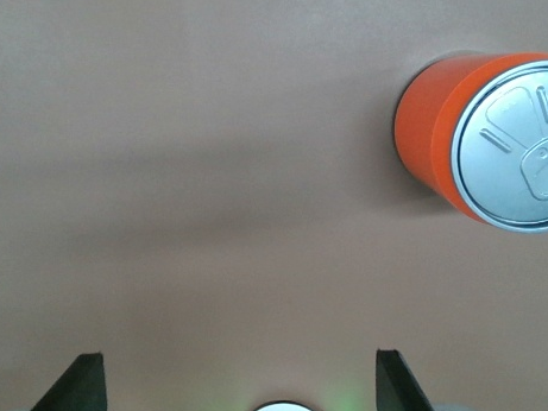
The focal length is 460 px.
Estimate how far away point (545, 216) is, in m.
0.441
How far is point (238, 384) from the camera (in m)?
0.735
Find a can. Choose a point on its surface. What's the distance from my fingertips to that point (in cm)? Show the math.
Where the fingertips would meet: pixel (241, 358), depth: about 16.4 cm
Can: pixel (518, 136), depth: about 41.9 cm
Ahead = object depth - fingertip depth = 41.9 - 16.4 = 25.5 cm
Right of the fingertips: about 23.8 cm
Down from the fingertips: about -11.0 cm
Straight-line distance = sqrt(ahead^2 + right^2 + down^2) = sqrt(25.5^2 + 23.8^2 + (-11.0)^2) = 36.6 cm
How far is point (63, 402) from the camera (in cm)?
12.1
